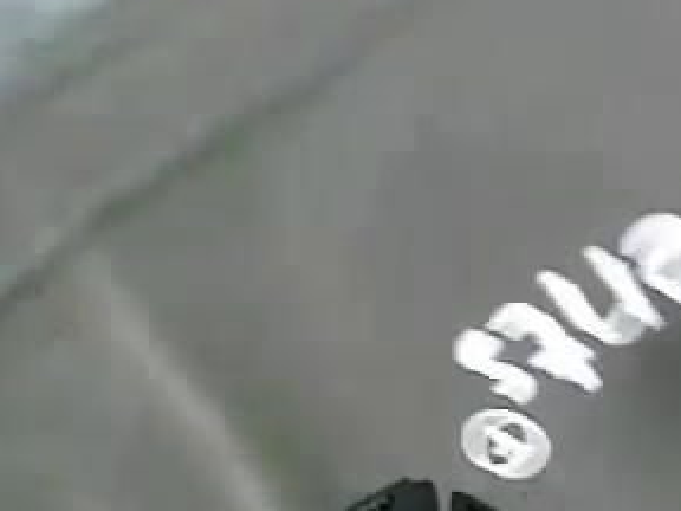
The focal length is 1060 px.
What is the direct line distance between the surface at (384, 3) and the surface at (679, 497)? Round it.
Measured point to point, the surface at (384, 3) and the surface at (679, 497) are 10 cm apart.
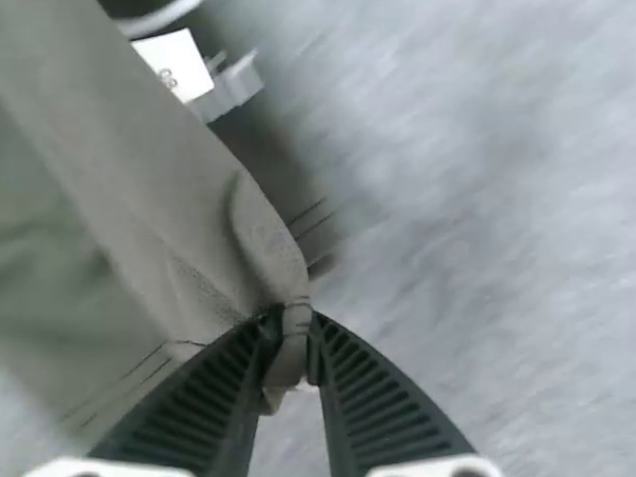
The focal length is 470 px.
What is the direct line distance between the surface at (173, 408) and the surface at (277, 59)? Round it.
Measured point to point, the surface at (173, 408) and the surface at (277, 59) are 14 cm apart.
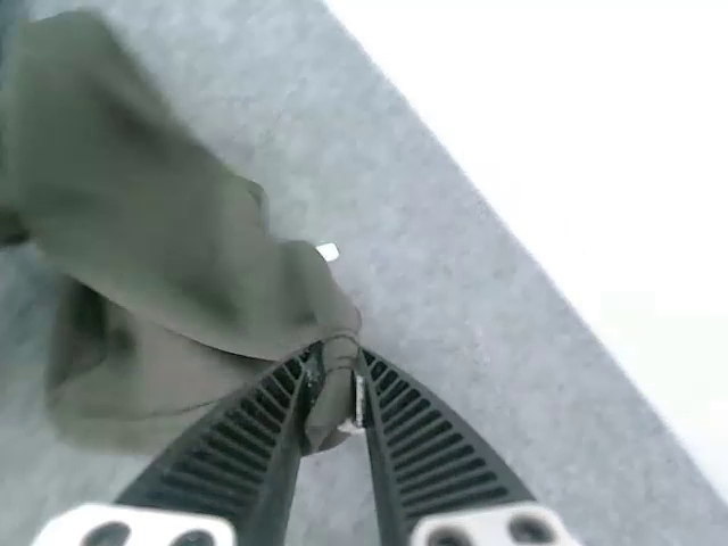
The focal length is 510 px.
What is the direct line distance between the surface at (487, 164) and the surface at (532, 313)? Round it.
Measured point to point, the surface at (487, 164) and the surface at (532, 313) are 15 cm apart.
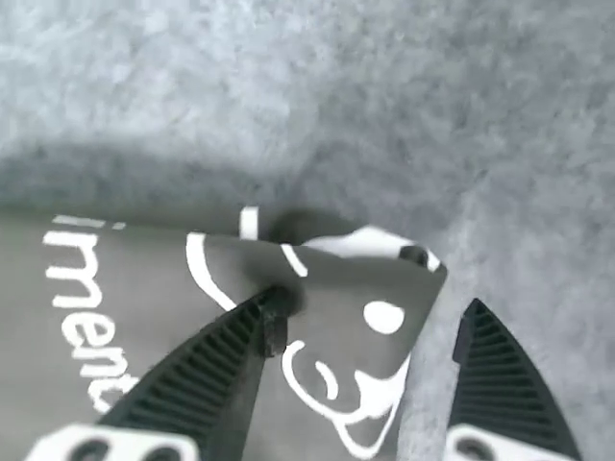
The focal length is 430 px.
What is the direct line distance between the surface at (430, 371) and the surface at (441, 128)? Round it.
Measured point to point, the surface at (430, 371) and the surface at (441, 128) are 9 cm apart.
